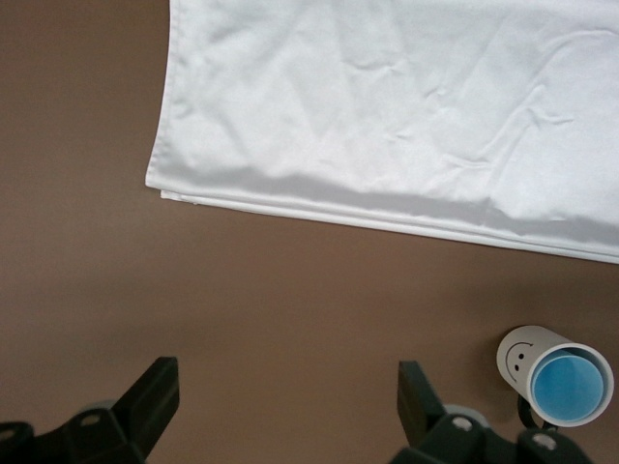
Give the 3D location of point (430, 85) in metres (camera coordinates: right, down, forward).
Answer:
(0.151, -0.192, 0.476)

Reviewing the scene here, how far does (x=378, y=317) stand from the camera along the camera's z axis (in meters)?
0.496

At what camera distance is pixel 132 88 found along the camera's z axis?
488 millimetres

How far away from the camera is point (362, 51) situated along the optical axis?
0.476 metres

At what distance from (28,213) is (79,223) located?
72 millimetres

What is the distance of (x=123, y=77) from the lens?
1.599 feet

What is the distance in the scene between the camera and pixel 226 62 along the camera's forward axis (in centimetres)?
48.1

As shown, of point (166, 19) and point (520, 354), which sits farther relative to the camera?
point (166, 19)

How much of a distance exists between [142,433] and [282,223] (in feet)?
1.244

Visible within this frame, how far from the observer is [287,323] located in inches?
19.64

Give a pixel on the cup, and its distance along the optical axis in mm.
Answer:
(572, 389), 422 mm

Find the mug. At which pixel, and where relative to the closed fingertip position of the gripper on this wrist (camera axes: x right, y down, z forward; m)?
[522, 352], offset (0.259, 0.075, 0.276)

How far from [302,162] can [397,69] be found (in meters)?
0.170

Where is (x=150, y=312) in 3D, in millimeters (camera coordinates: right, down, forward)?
(-219, 103, 503)

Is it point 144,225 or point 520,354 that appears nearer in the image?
point 520,354

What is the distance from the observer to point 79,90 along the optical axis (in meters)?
0.490

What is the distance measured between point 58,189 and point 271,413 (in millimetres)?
415

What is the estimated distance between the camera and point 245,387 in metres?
0.505
